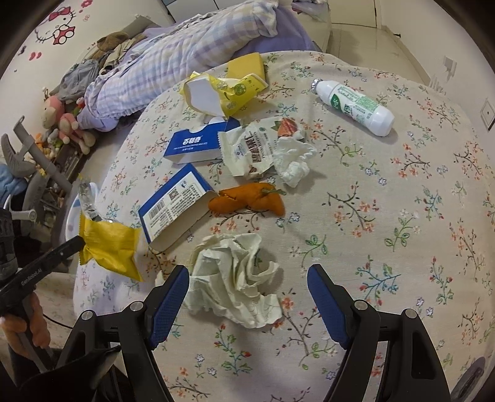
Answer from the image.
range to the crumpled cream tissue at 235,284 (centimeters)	13.6
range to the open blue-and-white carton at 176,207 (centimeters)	18.6
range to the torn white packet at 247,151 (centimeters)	20.4
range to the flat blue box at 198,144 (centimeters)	22.0
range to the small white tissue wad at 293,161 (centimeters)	16.9
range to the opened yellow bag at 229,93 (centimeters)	19.3
